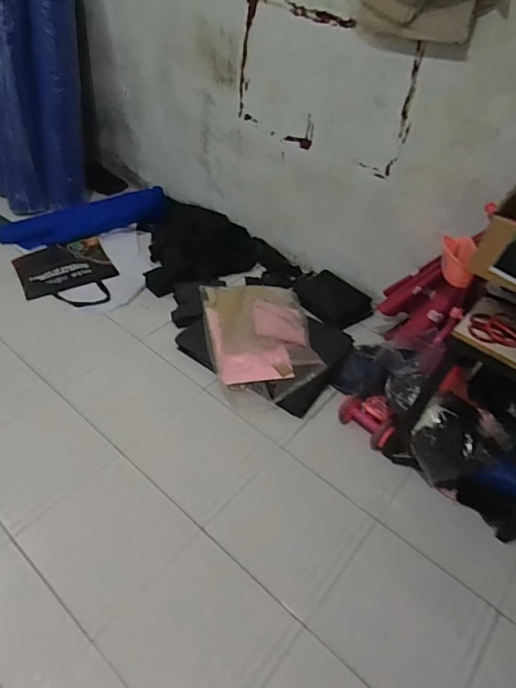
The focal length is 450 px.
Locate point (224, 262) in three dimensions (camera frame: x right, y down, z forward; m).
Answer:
(-0.168, -0.415, 2.301)

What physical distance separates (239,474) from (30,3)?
7.426 ft

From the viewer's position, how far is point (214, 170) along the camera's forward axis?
2.30 m

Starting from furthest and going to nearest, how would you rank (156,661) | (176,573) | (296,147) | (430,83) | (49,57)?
(49,57), (296,147), (430,83), (176,573), (156,661)

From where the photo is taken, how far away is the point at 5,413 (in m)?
1.65

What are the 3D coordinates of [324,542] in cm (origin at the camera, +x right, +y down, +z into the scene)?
(21.6, 64.3, 147.1)

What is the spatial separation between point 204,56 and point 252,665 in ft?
7.38

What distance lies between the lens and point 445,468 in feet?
4.84

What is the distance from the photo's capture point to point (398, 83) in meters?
1.57

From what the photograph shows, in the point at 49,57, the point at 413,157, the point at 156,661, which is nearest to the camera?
the point at 156,661

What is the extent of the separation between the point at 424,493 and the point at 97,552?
1.09m

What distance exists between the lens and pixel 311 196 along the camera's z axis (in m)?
2.14

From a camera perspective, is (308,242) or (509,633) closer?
(509,633)

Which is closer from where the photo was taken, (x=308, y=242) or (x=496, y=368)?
(x=496, y=368)

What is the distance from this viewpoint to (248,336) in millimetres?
1865

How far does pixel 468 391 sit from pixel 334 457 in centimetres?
54.5

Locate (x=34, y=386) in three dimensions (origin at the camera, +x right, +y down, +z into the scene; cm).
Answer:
(-85.3, 16.2, 173.8)

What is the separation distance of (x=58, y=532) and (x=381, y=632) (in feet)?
3.24

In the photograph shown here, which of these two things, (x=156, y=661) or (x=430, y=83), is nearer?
(x=156, y=661)

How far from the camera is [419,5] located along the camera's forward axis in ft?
4.36

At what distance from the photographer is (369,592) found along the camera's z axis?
1.36 m

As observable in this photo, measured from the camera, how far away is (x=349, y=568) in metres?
1.42

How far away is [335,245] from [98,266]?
3.870 ft
